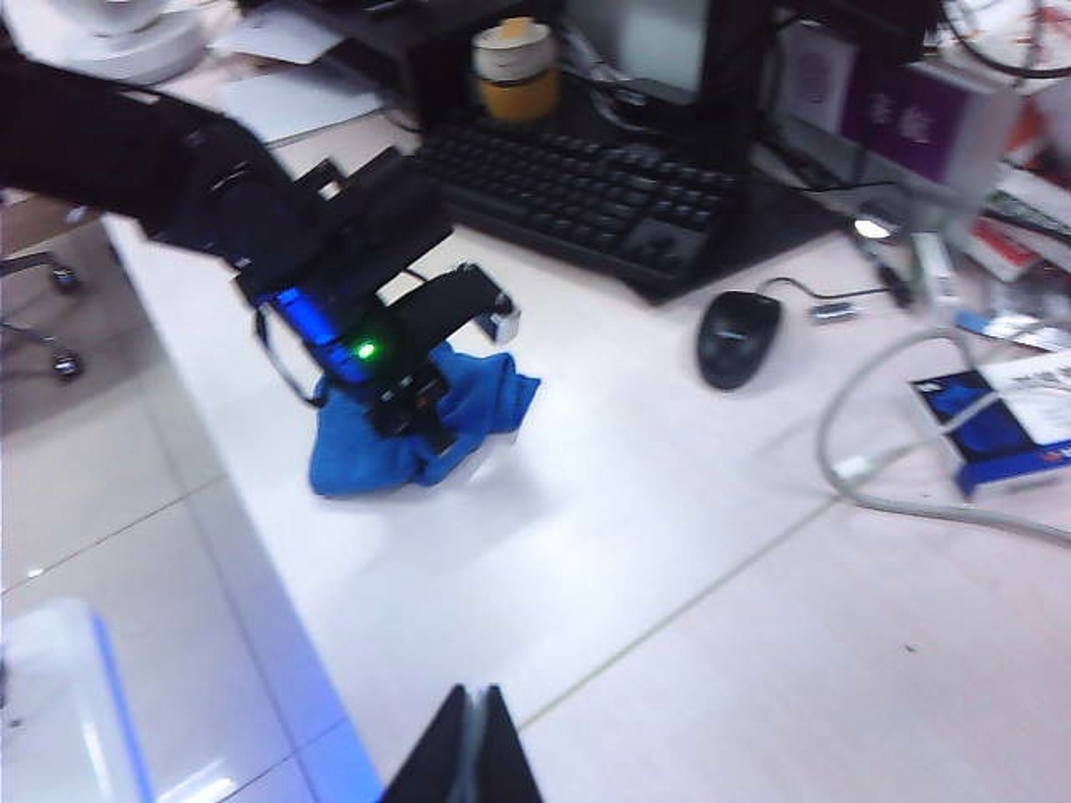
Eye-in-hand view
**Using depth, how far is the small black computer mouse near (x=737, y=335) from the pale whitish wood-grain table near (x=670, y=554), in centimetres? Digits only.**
19.0

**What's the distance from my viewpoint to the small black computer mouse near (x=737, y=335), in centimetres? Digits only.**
59.9

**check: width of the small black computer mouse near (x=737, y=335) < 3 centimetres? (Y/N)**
N

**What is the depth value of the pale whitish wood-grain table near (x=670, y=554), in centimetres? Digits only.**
51.0

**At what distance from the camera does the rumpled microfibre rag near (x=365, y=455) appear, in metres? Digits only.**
0.554

